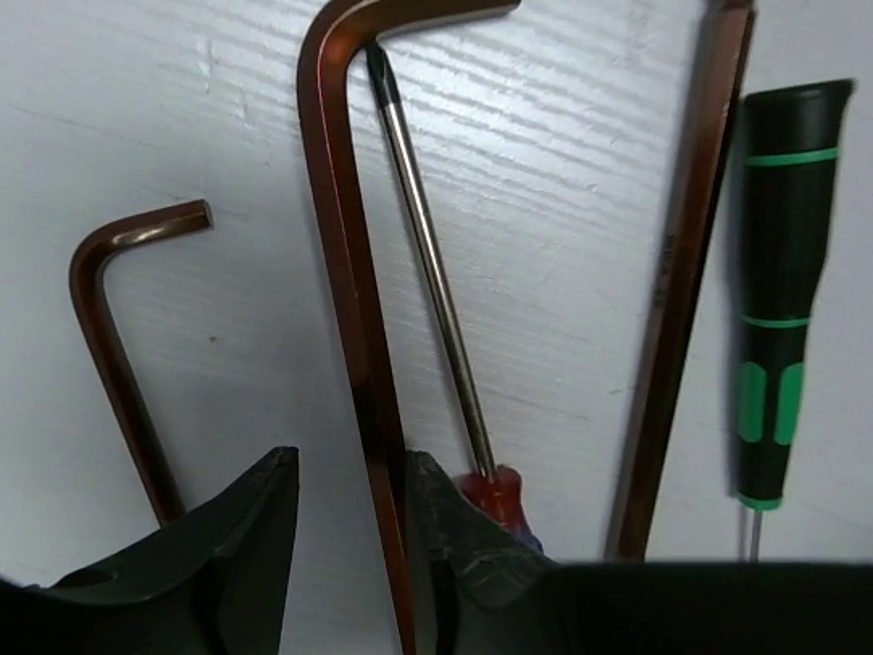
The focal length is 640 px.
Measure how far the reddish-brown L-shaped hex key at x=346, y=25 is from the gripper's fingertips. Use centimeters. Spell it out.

Nine centimetres.

